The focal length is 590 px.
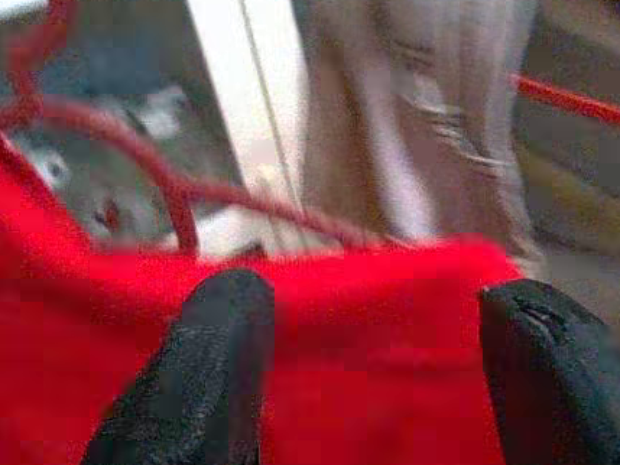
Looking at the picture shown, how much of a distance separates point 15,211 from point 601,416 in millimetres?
178

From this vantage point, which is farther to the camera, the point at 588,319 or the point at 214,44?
the point at 214,44

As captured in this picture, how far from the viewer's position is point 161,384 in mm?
67

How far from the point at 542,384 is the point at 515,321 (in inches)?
0.43

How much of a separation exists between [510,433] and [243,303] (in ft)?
0.14

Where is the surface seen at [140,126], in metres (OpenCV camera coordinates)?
(-0.223, -0.139, 0.789)

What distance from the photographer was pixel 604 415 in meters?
0.06

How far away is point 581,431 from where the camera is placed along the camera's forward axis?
0.06 meters

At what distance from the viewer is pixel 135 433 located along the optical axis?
0.199ft

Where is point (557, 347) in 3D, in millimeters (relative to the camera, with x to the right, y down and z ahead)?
(30, 14, 71)

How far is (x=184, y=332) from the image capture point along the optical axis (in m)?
0.07

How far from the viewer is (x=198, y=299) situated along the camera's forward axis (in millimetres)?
83

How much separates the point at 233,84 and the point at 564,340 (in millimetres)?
722

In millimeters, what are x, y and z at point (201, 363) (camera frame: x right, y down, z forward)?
(-13, 15, 69)

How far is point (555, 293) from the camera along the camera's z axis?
85 mm

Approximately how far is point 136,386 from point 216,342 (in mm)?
11

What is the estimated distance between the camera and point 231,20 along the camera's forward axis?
0.72 m

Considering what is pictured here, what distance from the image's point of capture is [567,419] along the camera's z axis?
0.215 feet
